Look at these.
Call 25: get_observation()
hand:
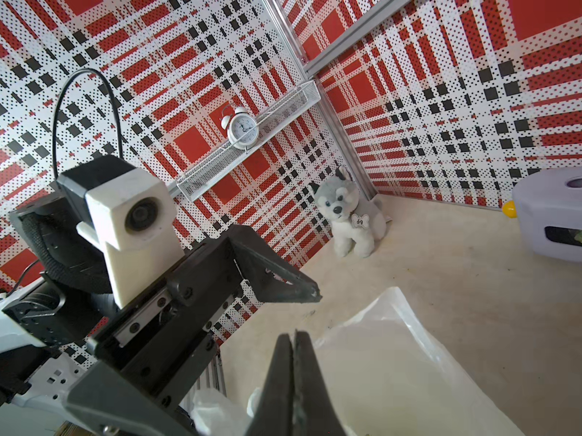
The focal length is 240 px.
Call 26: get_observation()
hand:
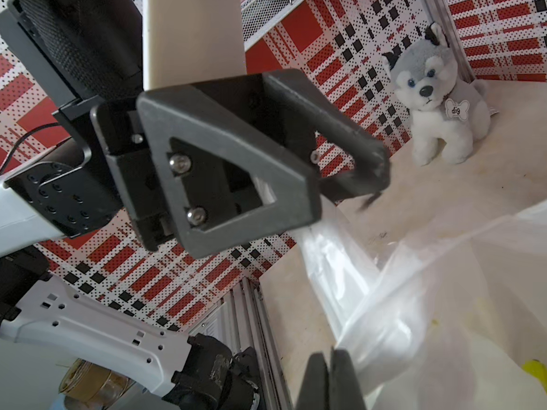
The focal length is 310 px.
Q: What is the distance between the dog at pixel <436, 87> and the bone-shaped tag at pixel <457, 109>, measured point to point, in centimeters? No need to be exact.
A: 6 cm
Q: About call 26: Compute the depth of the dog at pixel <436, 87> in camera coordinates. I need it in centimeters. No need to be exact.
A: 49 cm
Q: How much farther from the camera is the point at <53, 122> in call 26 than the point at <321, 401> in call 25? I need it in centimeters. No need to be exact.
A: 56 cm
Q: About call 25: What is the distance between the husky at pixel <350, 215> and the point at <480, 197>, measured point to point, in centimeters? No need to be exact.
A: 32 cm
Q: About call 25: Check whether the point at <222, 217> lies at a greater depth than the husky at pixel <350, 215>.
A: yes
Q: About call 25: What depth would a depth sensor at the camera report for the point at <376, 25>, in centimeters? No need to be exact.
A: 47 cm
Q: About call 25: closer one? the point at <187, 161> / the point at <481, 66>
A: the point at <481, 66>
